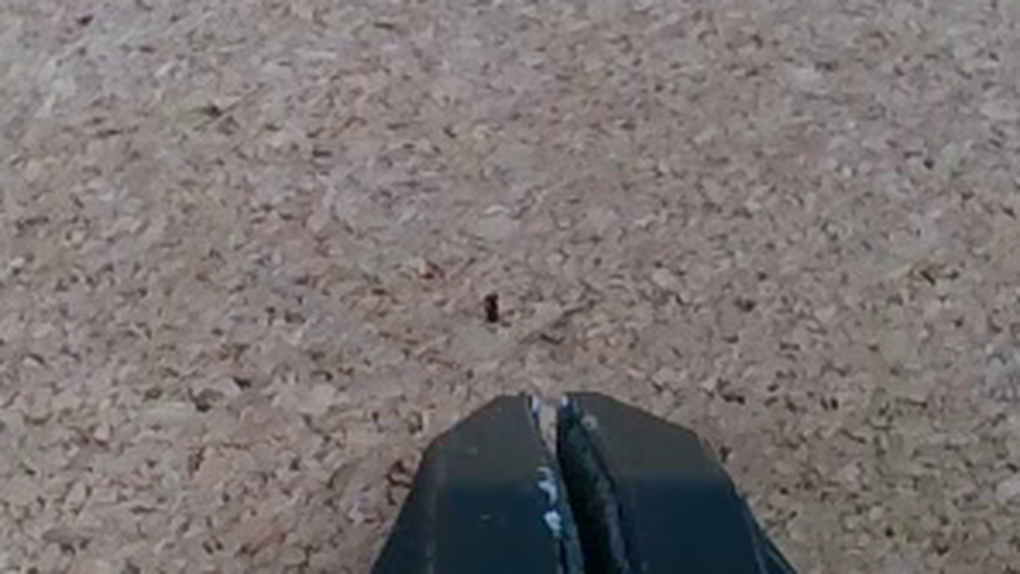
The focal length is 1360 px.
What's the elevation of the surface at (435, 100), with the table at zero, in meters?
Its height is 0.000 m.
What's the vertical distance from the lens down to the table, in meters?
The camera is at 0.093 m.
